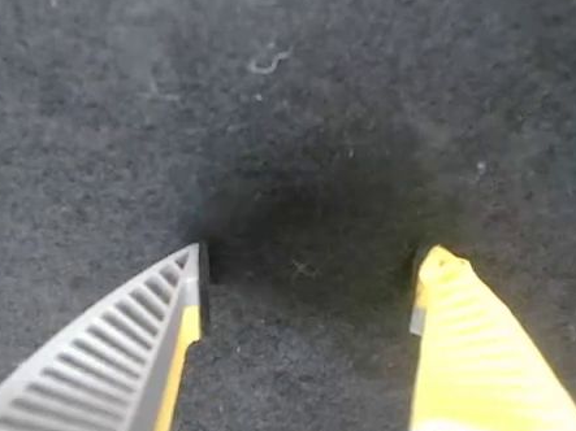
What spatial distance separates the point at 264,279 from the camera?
0.117m

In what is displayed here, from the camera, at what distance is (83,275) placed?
11.6 cm

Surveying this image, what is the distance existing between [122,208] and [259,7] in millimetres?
45

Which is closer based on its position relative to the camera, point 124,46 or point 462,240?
point 124,46

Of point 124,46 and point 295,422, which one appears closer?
point 124,46

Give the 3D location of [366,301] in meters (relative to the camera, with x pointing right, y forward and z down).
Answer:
(0.015, 0.121, 0.017)

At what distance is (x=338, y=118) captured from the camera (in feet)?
0.314

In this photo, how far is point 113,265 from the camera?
11.4 cm

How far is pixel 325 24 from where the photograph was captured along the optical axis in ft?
0.282

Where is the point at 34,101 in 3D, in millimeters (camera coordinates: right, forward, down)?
(-41, 92, -18)

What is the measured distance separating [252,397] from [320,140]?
0.229 feet

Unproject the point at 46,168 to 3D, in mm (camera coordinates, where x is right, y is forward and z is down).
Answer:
(-42, 100, -8)

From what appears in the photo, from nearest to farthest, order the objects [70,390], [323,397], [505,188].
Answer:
[70,390] → [505,188] → [323,397]

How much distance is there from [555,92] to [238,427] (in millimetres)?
102

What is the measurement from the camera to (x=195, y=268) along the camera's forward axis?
0.104 meters

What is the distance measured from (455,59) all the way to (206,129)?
0.040m

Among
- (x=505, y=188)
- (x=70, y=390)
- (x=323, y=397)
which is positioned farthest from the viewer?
(x=323, y=397)

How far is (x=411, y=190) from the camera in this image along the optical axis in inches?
4.13

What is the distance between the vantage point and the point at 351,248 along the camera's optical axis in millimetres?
113

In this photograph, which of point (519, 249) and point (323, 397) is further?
point (323, 397)

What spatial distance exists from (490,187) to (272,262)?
0.135 feet

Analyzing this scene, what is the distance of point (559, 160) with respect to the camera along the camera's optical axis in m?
0.102

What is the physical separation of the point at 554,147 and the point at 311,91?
41 millimetres
